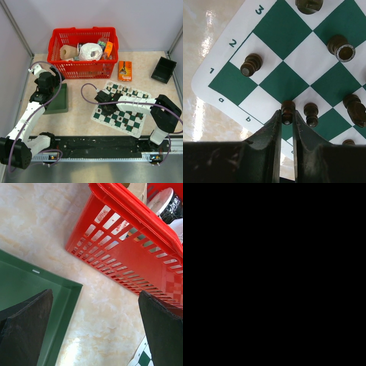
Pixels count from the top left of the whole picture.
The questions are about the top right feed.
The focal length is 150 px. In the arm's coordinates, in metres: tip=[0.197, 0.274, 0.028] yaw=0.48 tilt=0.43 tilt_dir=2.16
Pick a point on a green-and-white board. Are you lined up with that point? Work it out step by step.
Green-and-white board: pixel (280, 36)
Where the gripper would land: (288, 107)
Gap right in the image ≈ -0.008 m
Gap up in the image ≈ 0.071 m
Image right, in the arm's axes = (cos(yaw), sin(yaw)) = (cos(0.48), sin(0.48)) = (0.887, 0.462)
Image up, in the arm's axes = (-sin(yaw), cos(yaw)) = (-0.462, 0.887)
Move = gap right × image right + gap up × image up = -0.008 × (0.887, 0.462) + 0.071 × (-0.462, 0.887) = (-0.040, 0.059) m
New position = tip + move = (0.197, 0.274) + (-0.040, 0.059) = (0.157, 0.333) m
Distance to move = √((-0.040)² + 0.059²) = 0.071 m
Lined up (within 0.02 m)? 0.071 ≥ 0.02, so no
